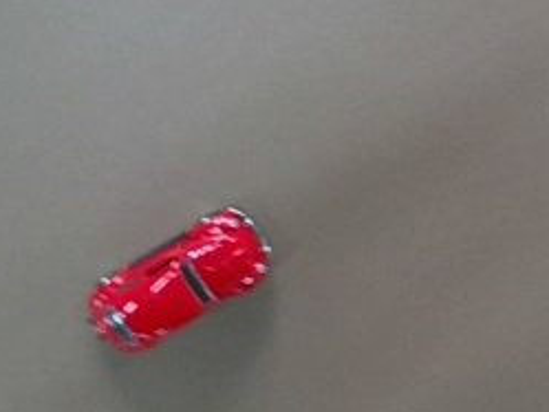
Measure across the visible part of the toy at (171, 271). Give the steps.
Actual size ≈ 4.5 cm
Edge pixels: (156, 246), (199, 316)
Apparent size = √((199 - 156)² + (316 - 246)²) = 82 px
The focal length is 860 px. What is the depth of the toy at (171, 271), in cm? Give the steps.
Distance from the camera = focal length × actual size / apparent size = 860 × 4.5 / 82 = 47.2 cm
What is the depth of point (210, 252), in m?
0.459
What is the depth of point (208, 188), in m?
0.502
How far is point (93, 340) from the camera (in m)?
0.514
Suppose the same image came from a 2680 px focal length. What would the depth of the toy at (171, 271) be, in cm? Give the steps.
Distance from the camera = focal length × actual size / apparent size = 2680 × 4.5 / 82 = 147.1 cm
